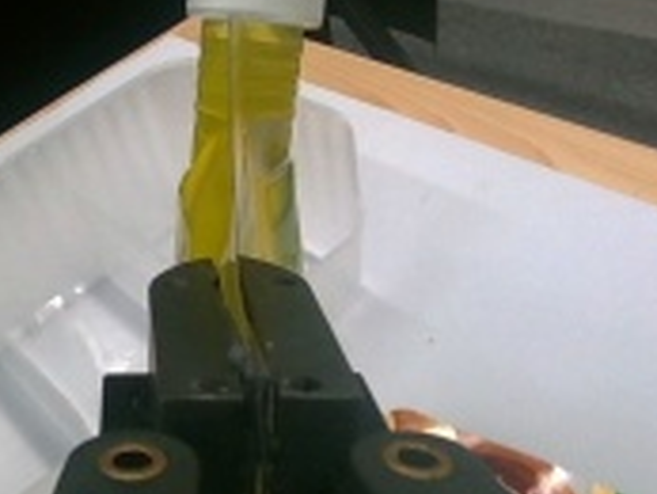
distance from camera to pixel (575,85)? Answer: 164.8 cm
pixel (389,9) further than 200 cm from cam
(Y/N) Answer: N
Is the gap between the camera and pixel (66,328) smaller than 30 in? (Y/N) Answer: Y
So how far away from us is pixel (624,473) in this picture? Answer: 33.4 cm
